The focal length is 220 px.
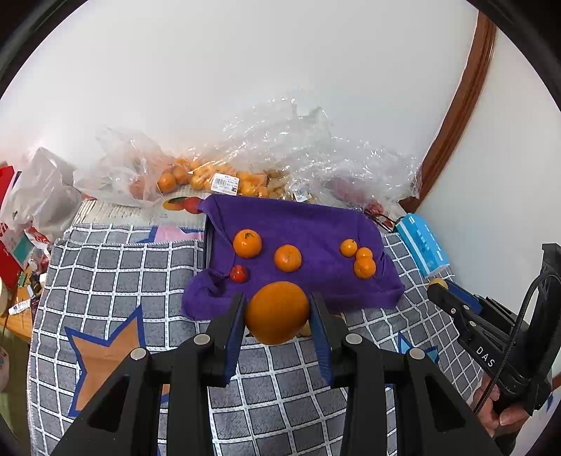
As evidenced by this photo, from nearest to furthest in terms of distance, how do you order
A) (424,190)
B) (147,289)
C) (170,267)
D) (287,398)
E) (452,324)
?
(287,398), (147,289), (170,267), (452,324), (424,190)

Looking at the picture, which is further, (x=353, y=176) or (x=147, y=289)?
(x=353, y=176)

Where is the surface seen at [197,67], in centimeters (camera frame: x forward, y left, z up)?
(29.5, 15.6, 34.5)

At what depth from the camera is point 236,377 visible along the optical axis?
0.689ft

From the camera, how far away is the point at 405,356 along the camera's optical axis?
6.2cm

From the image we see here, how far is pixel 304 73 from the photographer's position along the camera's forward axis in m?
0.350

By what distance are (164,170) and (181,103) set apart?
148 millimetres

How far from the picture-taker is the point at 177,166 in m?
0.401

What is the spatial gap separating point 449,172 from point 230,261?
0.725 metres

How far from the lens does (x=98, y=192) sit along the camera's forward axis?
0.218 meters

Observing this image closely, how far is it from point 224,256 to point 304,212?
0.603ft

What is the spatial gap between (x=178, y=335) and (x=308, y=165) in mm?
378

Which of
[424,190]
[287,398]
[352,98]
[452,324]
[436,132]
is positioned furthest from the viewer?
[424,190]

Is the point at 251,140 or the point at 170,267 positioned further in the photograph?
the point at 251,140

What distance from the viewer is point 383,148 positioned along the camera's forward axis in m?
0.317

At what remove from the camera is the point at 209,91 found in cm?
34.2

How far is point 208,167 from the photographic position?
39.6 cm

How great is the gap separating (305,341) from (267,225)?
0.214m

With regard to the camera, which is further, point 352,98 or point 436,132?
point 436,132

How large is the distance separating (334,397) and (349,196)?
0.388 metres

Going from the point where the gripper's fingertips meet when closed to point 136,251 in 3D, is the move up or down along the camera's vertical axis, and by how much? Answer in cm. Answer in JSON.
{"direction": "up", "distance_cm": 2.3}

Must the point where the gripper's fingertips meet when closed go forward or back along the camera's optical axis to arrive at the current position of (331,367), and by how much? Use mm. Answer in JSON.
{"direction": "back", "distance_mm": 65}

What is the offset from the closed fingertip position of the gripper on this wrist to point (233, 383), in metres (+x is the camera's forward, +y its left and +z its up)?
(0.075, 0.049, -0.124)

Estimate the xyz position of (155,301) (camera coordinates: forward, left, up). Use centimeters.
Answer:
(24.4, 15.9, -7.6)

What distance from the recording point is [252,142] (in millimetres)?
390

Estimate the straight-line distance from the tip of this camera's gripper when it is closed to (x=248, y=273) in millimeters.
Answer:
187

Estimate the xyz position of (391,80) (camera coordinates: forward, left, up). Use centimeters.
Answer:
(36.9, -28.8, 41.0)
